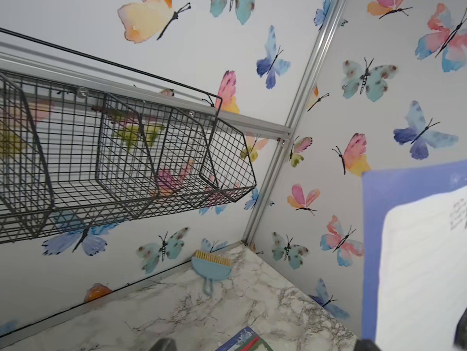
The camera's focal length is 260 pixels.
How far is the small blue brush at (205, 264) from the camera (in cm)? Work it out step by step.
Actual size ≈ 10.8 cm
Edges: (194, 254), (221, 280)
Size in the image = √((221 − 194)² + (280 − 254)²) = 37 px
Depth = focal length × actual size / size in the image = 260 × 10.8 / 37 = 75.9 cm
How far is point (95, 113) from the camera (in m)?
0.366
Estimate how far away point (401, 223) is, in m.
0.107
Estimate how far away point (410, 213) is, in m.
0.111
